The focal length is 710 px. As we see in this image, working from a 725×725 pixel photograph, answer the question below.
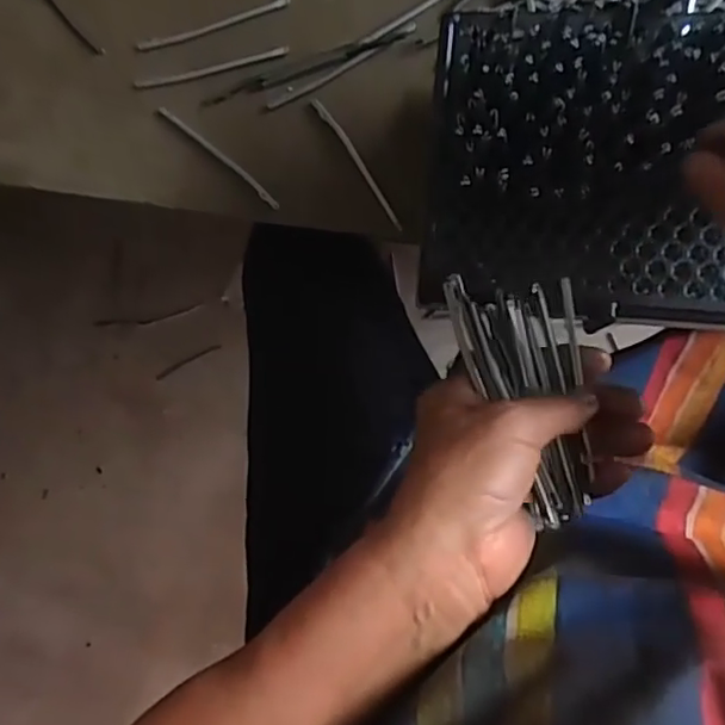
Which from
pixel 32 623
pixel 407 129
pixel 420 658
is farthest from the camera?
pixel 32 623

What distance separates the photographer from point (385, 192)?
0.455 meters

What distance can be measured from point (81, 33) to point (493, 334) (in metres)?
0.369

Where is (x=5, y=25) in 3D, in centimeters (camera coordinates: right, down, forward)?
(-25.3, -23.8, 50.4)

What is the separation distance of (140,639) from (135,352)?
1.326ft

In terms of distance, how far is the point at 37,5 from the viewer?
0.502m

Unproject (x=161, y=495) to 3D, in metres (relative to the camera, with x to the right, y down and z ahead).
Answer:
(-0.285, 0.189, 1.011)

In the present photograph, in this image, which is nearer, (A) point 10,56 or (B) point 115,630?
(A) point 10,56

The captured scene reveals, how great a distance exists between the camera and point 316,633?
0.898 ft

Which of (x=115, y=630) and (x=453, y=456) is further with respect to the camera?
(x=115, y=630)

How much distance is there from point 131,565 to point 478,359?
2.710ft

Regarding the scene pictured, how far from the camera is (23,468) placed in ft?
3.394

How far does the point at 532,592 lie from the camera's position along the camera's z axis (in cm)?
29.3

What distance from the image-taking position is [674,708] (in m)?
0.231

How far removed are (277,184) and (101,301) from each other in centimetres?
62.3

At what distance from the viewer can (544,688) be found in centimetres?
25.2

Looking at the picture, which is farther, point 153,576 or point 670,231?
point 153,576

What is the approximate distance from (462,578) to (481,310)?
0.123 meters

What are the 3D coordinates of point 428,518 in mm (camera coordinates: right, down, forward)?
(26, 60, 275)

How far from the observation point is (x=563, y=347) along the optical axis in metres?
0.344

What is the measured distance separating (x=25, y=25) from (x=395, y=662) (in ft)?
1.600

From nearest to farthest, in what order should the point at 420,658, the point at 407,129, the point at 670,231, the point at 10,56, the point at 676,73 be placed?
the point at 420,658
the point at 676,73
the point at 670,231
the point at 407,129
the point at 10,56

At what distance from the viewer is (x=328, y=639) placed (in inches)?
10.69
